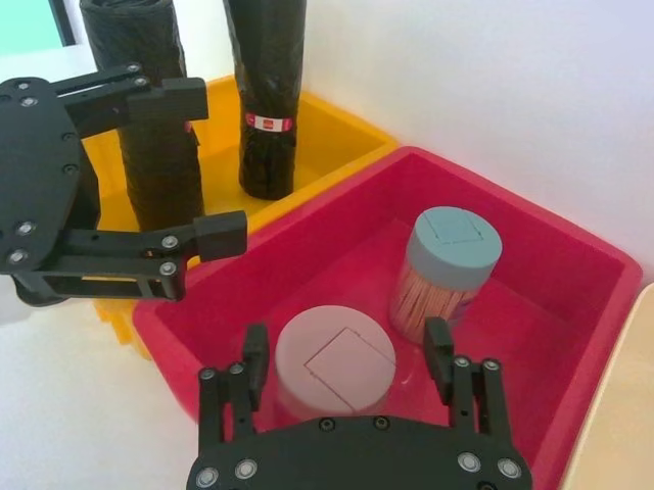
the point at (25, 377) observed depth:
8.8 in.
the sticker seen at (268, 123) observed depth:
11.6 in.
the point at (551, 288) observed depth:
10.7 in.
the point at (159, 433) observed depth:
8.3 in.
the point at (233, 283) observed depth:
8.6 in.
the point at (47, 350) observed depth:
9.2 in.
